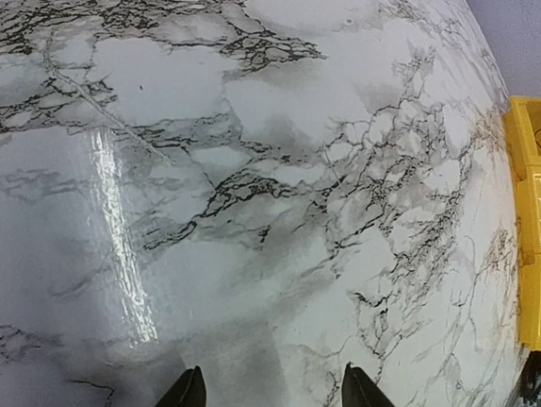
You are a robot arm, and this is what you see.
**Measure how much further back the spot at pixel 411,386 is relative to the spot at pixel 34,296. (Unit: millimetres)**
85 mm more distance.

**Depth to the spot at pixel 364,66, please. (Unit: millimetres)**
Close to 194 mm.

**Depth order question: does the spot at pixel 414,57 come after the spot at pixel 98,30 going away from the camera? Yes or no?**
Yes.

**the depth at the spot at pixel 151,20, in millimetres?**
It's roughly 118 mm from the lens.

**From where this photo was taken, how far away is the spot at pixel 246,67, in millimetres?**
Depth: 140 mm.

